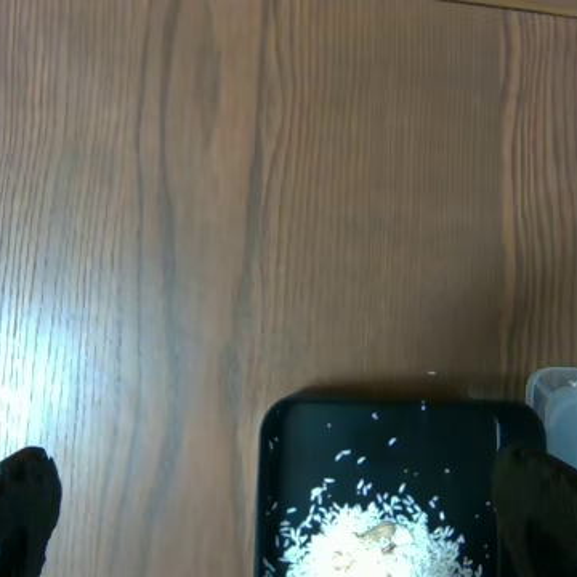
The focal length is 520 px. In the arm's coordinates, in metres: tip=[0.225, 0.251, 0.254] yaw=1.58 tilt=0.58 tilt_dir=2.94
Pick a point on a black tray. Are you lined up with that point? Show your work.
Black tray: pixel (451, 435)
Where the gripper would land: (214, 381)
Offset right in the picture ≈ 0.169 m
Offset up in the picture ≈ -0.038 m
Picture right, in the arm's axes = (cos(yaw), sin(yaw)) = (cos(1.58), sin(1.58)) = (-0.009, 1.000)
Picture up, in the arm's axes = (-sin(yaw), cos(yaw)) = (-1.000, -0.009)
Move = offset right × picture right + offset up × picture up = 0.169 × (-0.009, 1.000) + (-0.038) × (-1.000, -0.009) = (0.036, 0.169) m
New position = tip + move = (0.225, 0.251) + (0.036, 0.169) = (0.261, 0.420) m
Distance to move = √(0.036² + 0.169²) = 0.173 m
Lined up (within 0.02 m)? 0.173 ≥ 0.02, so no
